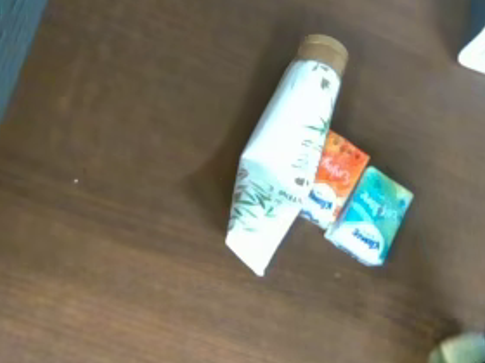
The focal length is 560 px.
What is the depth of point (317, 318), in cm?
50.1
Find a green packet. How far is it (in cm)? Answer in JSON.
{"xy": [361, 234], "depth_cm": 48.8}
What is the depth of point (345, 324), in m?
0.505
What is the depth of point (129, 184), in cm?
48.1
